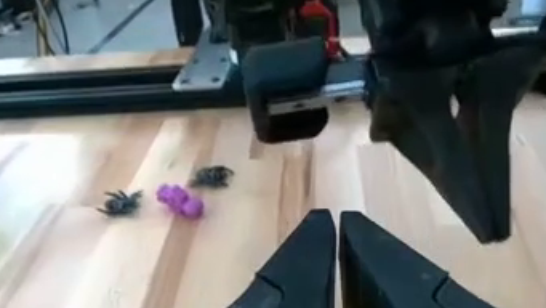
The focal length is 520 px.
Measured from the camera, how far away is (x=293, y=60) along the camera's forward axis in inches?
8.96

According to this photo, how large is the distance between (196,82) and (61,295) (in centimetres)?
25.2

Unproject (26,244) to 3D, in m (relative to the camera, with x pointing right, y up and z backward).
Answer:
(-0.163, -0.060, -0.348)

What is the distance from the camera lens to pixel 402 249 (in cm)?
8.5

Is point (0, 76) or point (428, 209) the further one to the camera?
point (0, 76)

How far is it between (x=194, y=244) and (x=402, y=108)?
6.66 inches

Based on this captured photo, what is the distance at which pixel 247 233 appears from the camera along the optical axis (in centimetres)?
33.7

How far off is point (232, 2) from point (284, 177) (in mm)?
163

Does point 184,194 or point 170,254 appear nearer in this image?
point 170,254

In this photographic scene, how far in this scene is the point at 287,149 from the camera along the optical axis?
424 millimetres

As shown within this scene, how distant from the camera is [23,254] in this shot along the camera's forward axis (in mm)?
340

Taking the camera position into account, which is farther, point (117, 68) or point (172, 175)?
point (117, 68)

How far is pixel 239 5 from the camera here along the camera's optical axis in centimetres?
44.8

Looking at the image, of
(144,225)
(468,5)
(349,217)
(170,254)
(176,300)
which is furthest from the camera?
(144,225)

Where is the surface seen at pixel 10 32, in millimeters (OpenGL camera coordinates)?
(-1843, 851, -3664)

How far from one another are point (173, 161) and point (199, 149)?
0.079 feet

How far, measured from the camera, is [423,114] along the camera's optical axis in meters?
0.223

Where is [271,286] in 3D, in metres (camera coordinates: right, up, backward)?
(0.000, -0.018, -0.072)

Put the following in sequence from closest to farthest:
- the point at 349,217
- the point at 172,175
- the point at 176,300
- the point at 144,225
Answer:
the point at 349,217 < the point at 176,300 < the point at 144,225 < the point at 172,175

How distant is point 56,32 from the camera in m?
1.025

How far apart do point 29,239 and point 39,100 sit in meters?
0.206

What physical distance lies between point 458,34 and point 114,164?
0.982ft

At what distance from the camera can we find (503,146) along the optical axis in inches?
8.59
